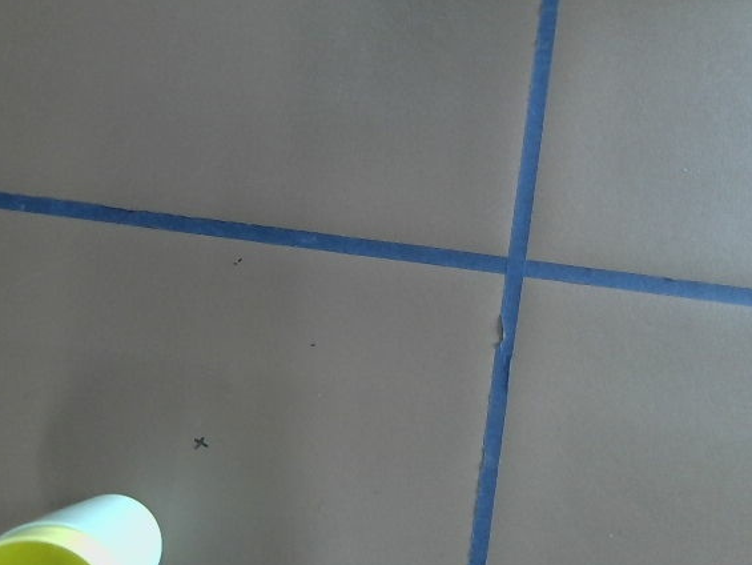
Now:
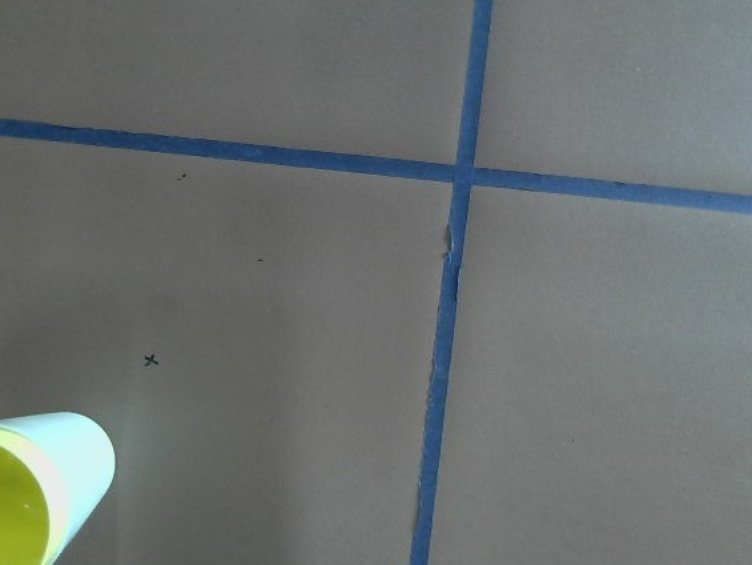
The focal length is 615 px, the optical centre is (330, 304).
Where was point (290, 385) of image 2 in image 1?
[340, 472]
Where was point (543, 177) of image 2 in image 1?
[593, 272]
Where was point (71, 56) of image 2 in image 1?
[131, 140]
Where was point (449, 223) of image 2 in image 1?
[500, 313]
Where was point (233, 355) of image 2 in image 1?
[284, 440]
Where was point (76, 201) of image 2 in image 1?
[131, 283]
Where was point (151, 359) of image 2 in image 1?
[200, 441]
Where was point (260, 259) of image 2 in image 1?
[313, 344]
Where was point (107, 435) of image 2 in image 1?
[154, 518]
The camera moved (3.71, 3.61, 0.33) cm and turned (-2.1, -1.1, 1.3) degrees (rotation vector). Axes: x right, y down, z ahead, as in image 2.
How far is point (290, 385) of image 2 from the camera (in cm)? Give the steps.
Match in image 1: (340, 472)
Lens distortion: small
With the camera's turn undone = (340, 472) rotated by (2.1, 1.1, -1.3) degrees = (355, 448)
Disparity in x = 355 − 290 = 65 px
Pixels from centre = 355 − 330 = 25 px
Depth = (focal length × move right − pixels from centre × move ahead) ÷ disparity = (615 × 3.71 − 25 × 0.33) ÷ 65 = (2281.65 − 8.25) ÷ 65 = 2273.4 ÷ 65 = 35.0 cm
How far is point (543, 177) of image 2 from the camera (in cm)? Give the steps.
Match in image 1: (593, 272)
Lens distortion: small
With the camera's turn undone = (593, 272) rotated by (2.1, 1.1, -1.3) degrees = (607, 243)
Disparity in y = 243 − 177 = 66 px
Pixels from centre = 243 − 304 = -61 px
Depth = (focal length × move down − pixels from centre × move ahead) ÷ disparity = (615 × 3.61 − (-61) × 0.33) ÷ 66 = (2220.15 − (-20.13)) ÷ 66 = 2240.28 ÷ 66 = 33.9 cm
